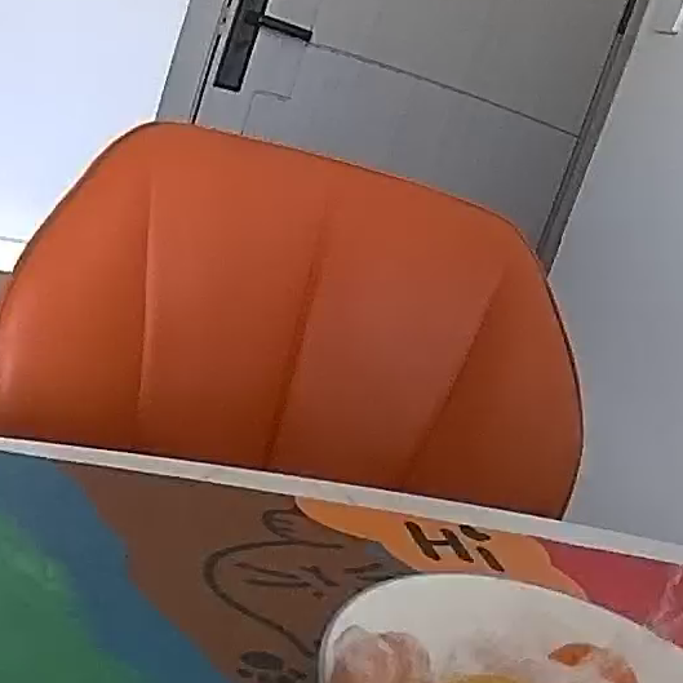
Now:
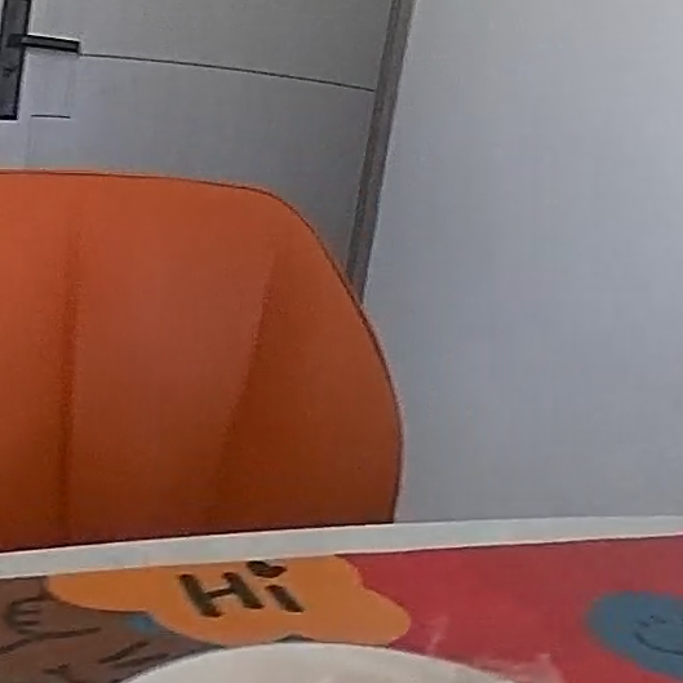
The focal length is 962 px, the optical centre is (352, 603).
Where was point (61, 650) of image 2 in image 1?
[313, 555]
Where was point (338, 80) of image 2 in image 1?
[544, 118]
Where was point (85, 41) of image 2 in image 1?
[317, 32]
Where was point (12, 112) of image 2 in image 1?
[236, 84]
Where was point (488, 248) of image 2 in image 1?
[657, 306]
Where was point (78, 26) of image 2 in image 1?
[313, 16]
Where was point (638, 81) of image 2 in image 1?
out of view
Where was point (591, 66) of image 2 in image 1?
out of view
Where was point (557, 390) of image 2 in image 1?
out of view
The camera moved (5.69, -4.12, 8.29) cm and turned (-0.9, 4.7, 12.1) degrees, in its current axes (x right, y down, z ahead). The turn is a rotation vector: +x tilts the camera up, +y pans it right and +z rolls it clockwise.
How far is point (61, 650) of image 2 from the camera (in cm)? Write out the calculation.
Match in image 1: (313, 555)
Lens distortion: too large to triangulate
Estimated depth ≈ 38.5 cm
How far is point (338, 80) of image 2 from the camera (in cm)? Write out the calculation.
Match in image 1: (544, 118)
Lens distortion: too large to triangulate
Estimated depth ≈ 172.7 cm
